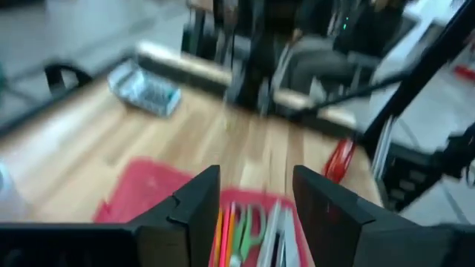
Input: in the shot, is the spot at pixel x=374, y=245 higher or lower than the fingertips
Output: lower
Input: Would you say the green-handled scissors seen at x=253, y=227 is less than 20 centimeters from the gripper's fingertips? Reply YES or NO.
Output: NO
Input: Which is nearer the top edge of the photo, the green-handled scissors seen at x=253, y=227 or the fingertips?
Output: the fingertips
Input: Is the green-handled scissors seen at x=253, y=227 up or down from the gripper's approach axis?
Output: down
